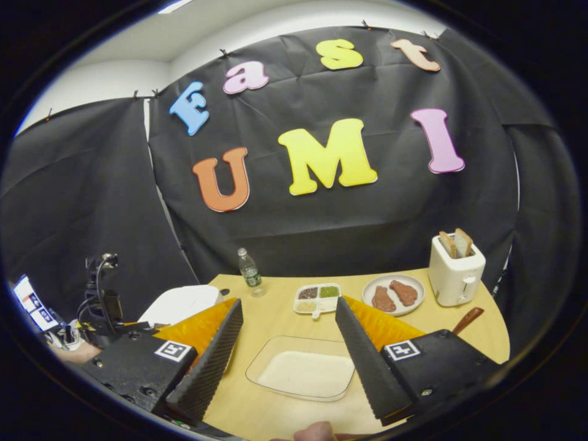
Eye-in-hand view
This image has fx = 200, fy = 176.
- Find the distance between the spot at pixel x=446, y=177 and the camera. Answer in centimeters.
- Looks like 58 centimeters.
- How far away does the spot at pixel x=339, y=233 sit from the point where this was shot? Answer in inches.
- Its depth is about 30 inches.
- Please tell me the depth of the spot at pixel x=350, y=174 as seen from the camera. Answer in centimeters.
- About 71 centimeters from the camera.
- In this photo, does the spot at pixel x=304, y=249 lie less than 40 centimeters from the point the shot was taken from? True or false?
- false
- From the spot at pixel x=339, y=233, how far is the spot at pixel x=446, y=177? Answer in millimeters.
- Straight line: 516 millimeters.
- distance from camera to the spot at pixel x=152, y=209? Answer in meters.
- 0.88 meters from the camera.
